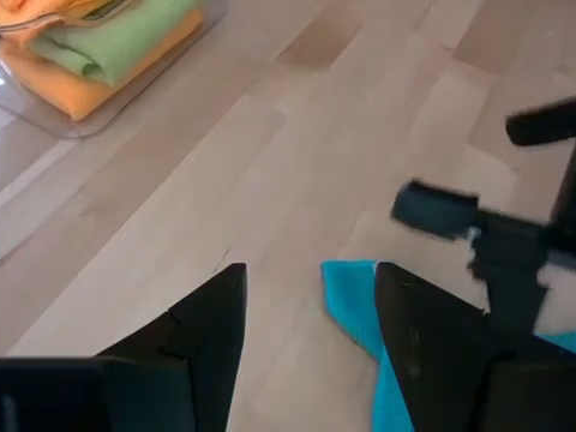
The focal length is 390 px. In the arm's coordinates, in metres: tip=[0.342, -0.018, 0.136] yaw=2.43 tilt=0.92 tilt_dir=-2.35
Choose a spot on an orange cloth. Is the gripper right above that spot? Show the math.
Orange cloth: pixel (73, 94)
Going straight down, the gripper lands at: (269, 381)
Gap right in the image ≈ -0.156 m
Gap up in the image ≈ 0.201 m
Image right, in the arm's axes = (cos(yaw), sin(yaw)) = (cos(2.43), sin(2.43)) = (-0.757, 0.653)
Image up, in the arm's axes = (-sin(yaw), cos(yaw)) = (-0.653, -0.757)
Move = gap right * image right + gap up * image up = -0.156 * (-0.757, 0.653) + 0.201 * (-0.653, -0.757) = (-0.013, -0.254) m
Goal = tip + move = (0.342, -0.018) + (-0.013, -0.254) = (0.329, -0.272) m
Distance to move = sqrt((-0.013)^2 + (-0.254)^2) = 0.254 m
Lined up (within 0.02 m)? 0.254 >= 0.02, so no
